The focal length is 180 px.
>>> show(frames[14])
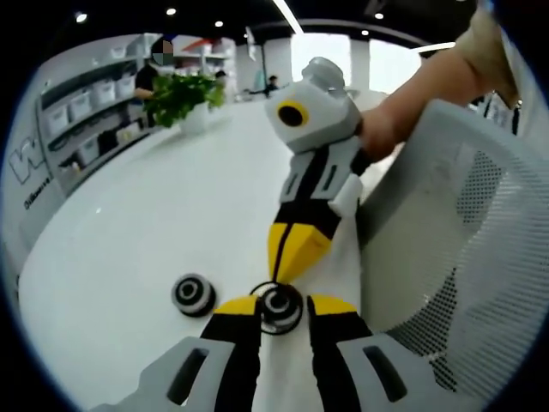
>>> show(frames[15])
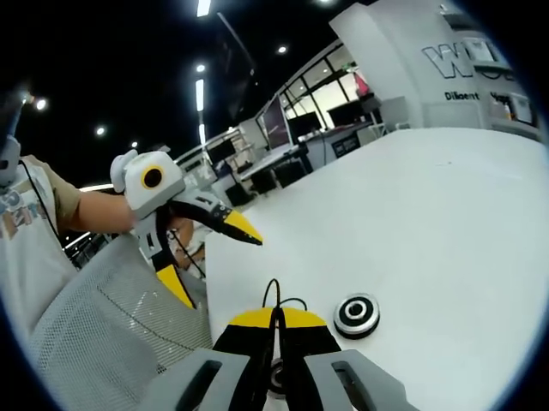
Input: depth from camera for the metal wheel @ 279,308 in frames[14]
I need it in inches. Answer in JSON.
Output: {"estimate_in": 5.2}
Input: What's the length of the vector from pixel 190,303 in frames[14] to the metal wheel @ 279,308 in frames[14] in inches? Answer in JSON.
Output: {"estimate_in": 3.2}
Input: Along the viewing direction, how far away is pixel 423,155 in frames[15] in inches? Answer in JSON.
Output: {"estimate_in": 14.9}
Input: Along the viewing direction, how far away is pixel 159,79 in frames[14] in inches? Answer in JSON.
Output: {"estimate_in": 20.2}
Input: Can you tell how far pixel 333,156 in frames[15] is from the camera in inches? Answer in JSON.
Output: {"estimate_in": 74.7}
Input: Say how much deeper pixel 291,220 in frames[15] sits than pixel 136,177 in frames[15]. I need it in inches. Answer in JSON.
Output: {"estimate_in": 9.7}
